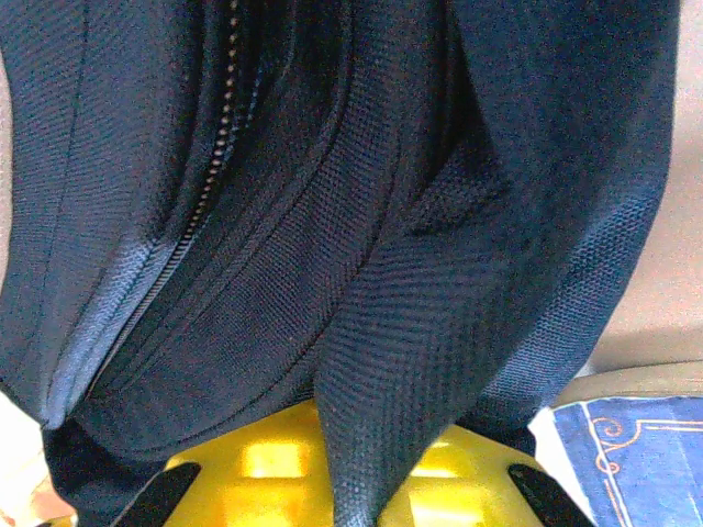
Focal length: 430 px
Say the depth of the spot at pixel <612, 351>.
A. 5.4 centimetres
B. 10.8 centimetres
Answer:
B. 10.8 centimetres
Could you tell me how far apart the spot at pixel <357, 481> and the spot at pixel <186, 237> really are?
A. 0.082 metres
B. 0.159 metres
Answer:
A. 0.082 metres
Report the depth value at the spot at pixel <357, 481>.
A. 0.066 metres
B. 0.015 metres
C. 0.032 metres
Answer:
A. 0.066 metres
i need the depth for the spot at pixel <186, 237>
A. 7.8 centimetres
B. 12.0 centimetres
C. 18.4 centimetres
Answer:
B. 12.0 centimetres
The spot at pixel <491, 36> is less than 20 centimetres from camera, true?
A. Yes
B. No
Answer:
A. Yes
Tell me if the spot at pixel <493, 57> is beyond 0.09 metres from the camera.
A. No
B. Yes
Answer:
A. No
